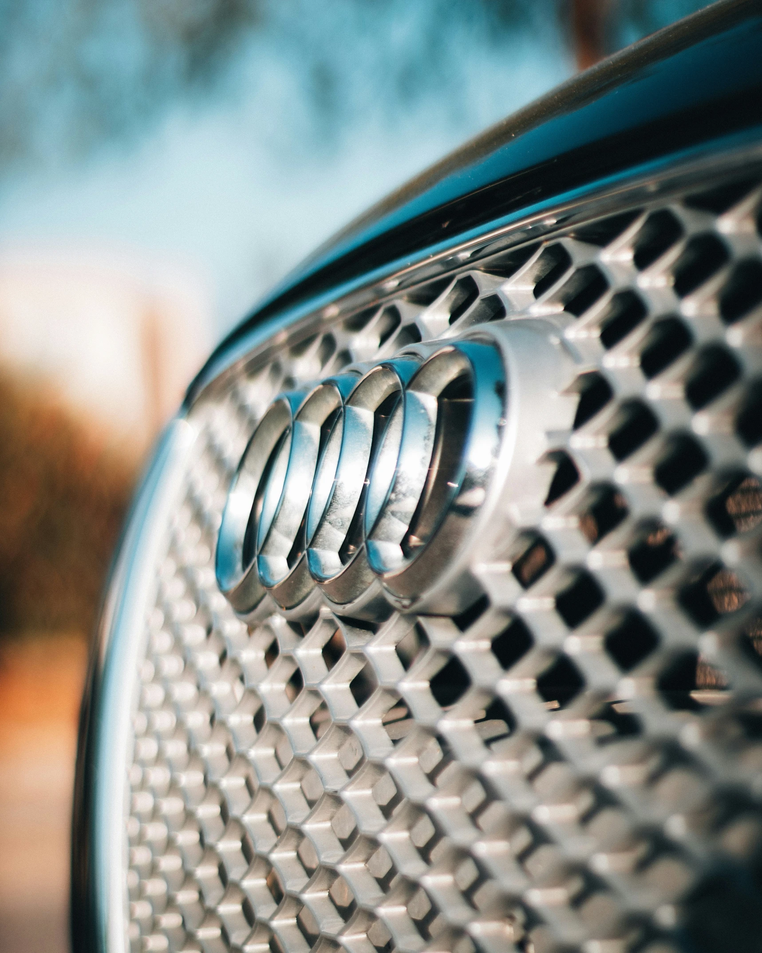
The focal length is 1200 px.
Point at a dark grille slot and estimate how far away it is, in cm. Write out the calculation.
Pixel: (712, 595)
Edge pixels: (686, 610), (739, 580)
Size in pixels = sqrt((739 - 686)^2 + (610 - 580)^2) = 61 px
Physical size: about 2.3 cm
Depth = focal length * physical size / size in pixels = 1200 * 2.3 / 61 = 45.2 cm
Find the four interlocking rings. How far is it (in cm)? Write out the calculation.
Pixel: (365, 482)
Edge pixels: (225, 594), (502, 368)
Size in pixels = sqrt((502 - 225)^2 + (594 - 368)^2) = 357 px
Physical size: about 14.5 cm
Depth = focal length * physical size / size in pixels = 1200 * 14.5 / 357 = 48.7 cm
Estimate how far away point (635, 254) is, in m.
0.452
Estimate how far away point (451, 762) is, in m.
0.464
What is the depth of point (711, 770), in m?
0.396
